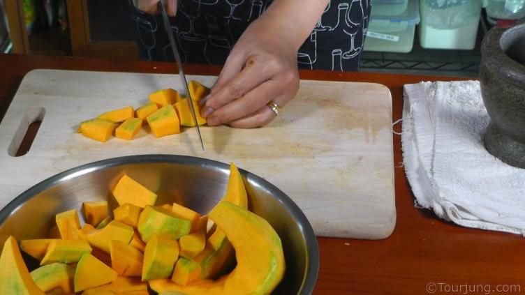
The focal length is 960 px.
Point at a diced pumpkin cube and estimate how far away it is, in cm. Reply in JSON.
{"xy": [161, 224], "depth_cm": 86.8}
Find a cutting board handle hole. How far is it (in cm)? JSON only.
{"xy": [26, 132], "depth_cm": 112.7}
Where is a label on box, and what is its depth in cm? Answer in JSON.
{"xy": [382, 36], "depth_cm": 169.8}
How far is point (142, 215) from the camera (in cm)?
88.6
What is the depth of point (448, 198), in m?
1.004
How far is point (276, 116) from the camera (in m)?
1.124
